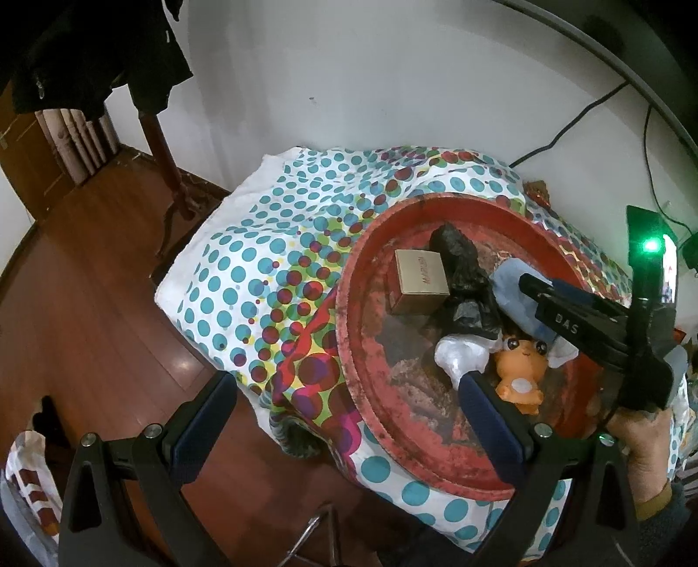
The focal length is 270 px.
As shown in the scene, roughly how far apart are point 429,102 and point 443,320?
403 millimetres

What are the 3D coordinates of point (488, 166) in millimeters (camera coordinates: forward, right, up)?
(350, 223, 205)

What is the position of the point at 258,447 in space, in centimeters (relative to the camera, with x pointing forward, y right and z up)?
(70.4, -27.6, -46.7)

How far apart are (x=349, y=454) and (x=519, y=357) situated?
6.62 inches

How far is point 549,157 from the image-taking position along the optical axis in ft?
1.05

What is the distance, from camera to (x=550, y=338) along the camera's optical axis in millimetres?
200

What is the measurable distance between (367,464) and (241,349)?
0.836ft

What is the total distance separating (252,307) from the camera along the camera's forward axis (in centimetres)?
37.6

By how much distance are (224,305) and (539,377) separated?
1.326 feet

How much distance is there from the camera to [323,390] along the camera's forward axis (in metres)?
0.21

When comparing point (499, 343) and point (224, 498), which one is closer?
point (499, 343)

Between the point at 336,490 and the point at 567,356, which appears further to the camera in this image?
the point at 336,490

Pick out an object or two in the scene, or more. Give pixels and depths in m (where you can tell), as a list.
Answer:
- white crumpled bag (458, 356): 0.195 m
- worn red round tray (349, 332)
- polka-dot cloth (262, 244): 0.389 m
- light blue sock (511, 284): 0.235 m
- orange toy animal (521, 371): 0.195 m
- crumpled black plastic bag (467, 284): 0.219 m

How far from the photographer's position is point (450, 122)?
1.268 feet

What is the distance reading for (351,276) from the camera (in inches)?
8.73

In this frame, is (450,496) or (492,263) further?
(492,263)

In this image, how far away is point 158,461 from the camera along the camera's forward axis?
50mm

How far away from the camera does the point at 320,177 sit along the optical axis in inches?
21.18
